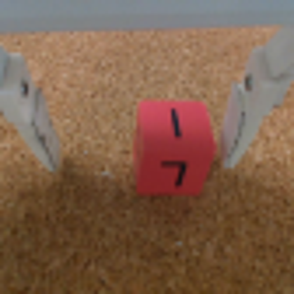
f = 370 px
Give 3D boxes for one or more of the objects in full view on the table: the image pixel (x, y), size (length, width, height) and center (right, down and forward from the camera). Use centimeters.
1. red cube: [173, 148]; [3.5, 3.4, 3.7]; [1.1, 0.2, 18.7] cm

